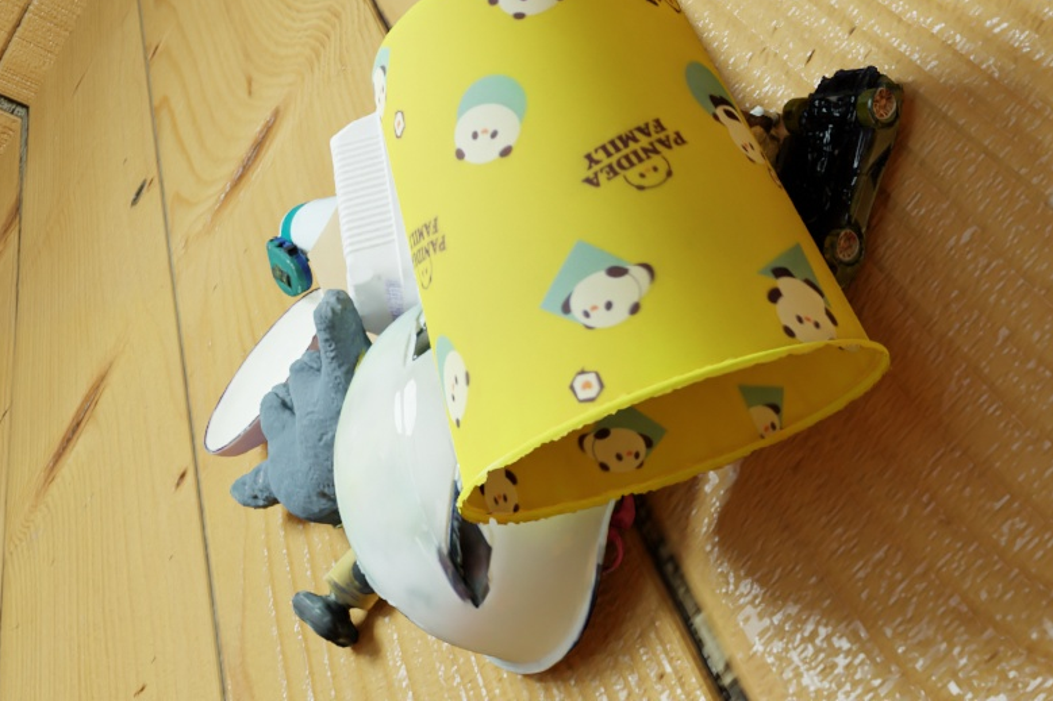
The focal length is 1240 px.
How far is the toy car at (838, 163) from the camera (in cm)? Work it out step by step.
Endpoints: (891, 78), (836, 278)
Real size: about 12.3 cm
Size in the image = sqrt((891 - 836)^2 + (278 - 78)^2) = 207 px
Depth = focal length * real size / size in the image = 1240 * 12.3 / 207 = 73.7 cm
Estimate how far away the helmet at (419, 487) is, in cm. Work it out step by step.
Endpoints: (346, 393), (582, 632)
Real size: about 22.2 cm
Size in the image = sqrt((582 - 346)^2 + (632 - 393)^2) = 336 px
Depth = focal length * real size / size in the image = 1240 * 22.2 / 336 = 81.9 cm
